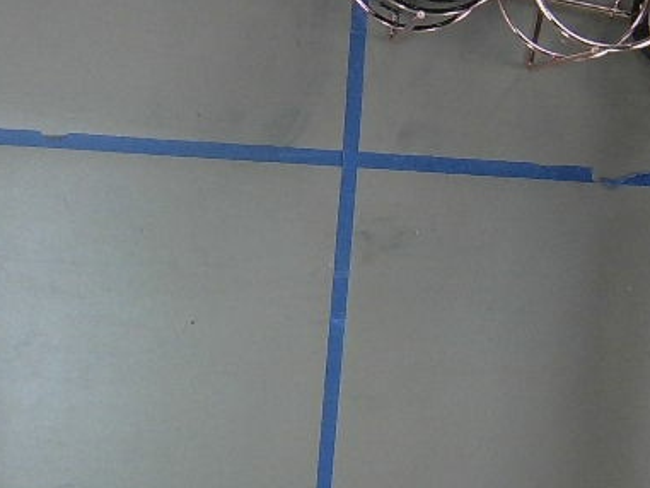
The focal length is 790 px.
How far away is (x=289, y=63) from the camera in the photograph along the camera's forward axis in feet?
1.581

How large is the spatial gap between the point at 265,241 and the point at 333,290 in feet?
0.176

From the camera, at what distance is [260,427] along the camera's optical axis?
51.2cm

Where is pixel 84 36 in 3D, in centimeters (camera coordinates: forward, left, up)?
(47.4, 14.5, 12.5)

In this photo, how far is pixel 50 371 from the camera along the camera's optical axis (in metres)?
0.501

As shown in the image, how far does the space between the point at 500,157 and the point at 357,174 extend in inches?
3.56

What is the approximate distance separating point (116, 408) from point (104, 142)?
0.558ft

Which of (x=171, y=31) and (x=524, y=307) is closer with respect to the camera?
(x=171, y=31)

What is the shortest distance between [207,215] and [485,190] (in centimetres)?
17.5

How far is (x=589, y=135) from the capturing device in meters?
0.496

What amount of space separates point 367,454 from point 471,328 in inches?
4.24

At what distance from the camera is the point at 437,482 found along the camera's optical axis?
523 millimetres

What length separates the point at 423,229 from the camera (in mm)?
499

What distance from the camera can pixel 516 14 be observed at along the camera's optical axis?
0.484 metres

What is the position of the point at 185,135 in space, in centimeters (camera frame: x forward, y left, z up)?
(48.5, 8.6, 6.7)

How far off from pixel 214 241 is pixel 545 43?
0.783 feet

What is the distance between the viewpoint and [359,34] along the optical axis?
1.579 ft

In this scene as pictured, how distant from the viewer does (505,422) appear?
51.9cm

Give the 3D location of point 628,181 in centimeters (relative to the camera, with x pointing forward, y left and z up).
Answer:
(50.2, -19.2, 3.9)

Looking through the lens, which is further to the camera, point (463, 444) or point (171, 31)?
point (463, 444)

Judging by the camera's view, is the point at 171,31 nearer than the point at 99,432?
Yes
